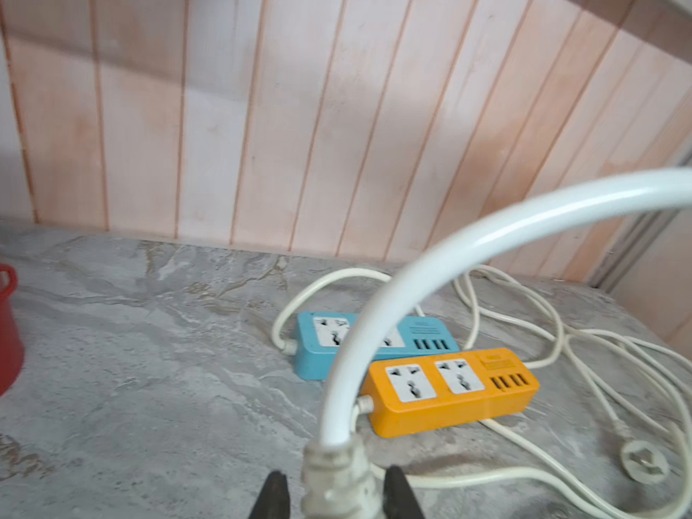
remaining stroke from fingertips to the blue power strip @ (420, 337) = 22 centimetres
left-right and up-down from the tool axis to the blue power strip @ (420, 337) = right by 8 centimetres; down by 11 centimetres
